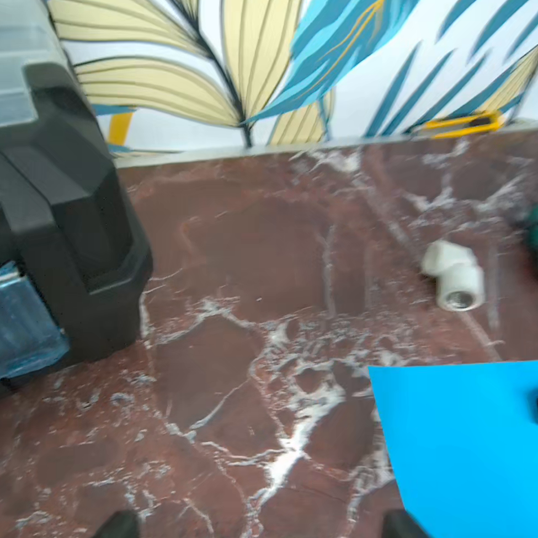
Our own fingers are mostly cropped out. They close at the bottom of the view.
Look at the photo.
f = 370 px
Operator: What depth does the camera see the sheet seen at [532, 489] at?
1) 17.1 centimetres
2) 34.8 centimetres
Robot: 1)
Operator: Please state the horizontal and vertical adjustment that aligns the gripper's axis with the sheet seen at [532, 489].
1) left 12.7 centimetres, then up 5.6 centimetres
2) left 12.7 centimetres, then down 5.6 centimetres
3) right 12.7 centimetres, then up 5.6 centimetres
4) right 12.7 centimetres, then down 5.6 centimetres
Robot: 4)
